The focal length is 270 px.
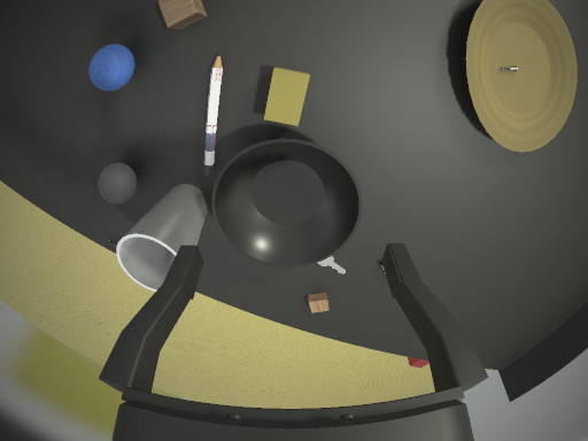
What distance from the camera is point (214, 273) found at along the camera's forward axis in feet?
1.094

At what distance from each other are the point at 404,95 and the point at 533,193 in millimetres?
237

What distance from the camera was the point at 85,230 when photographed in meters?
0.297

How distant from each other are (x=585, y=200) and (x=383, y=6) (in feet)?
1.459

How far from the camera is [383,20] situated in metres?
0.170

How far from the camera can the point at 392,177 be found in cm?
25.3

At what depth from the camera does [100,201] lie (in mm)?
271

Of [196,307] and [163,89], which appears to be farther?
[196,307]

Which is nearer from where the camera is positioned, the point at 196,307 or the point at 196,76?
the point at 196,76

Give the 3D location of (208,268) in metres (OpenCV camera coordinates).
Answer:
(-0.109, 0.061, 0.328)

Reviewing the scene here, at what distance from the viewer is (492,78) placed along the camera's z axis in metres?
0.183

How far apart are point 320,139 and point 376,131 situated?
2.02 inches

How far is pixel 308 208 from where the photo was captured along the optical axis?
0.271 meters

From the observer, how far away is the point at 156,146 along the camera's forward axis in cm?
23.5

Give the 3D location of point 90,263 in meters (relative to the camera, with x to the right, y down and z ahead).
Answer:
(-1.614, 0.341, 1.682)

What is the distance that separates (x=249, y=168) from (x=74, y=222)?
27.9cm

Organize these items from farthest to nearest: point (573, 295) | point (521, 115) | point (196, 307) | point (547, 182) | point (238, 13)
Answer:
point (196, 307), point (573, 295), point (547, 182), point (521, 115), point (238, 13)

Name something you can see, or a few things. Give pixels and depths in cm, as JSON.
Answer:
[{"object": "block", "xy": [286, 95], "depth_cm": 19.2}, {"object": "cup", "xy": [165, 229], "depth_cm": 18.9}, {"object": "ball", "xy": [117, 183], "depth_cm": 21.7}, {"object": "key", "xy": [332, 264], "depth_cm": 31.7}, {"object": "bowl", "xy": [286, 202], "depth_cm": 26.7}, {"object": "pencil", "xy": [213, 116], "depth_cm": 21.2}]
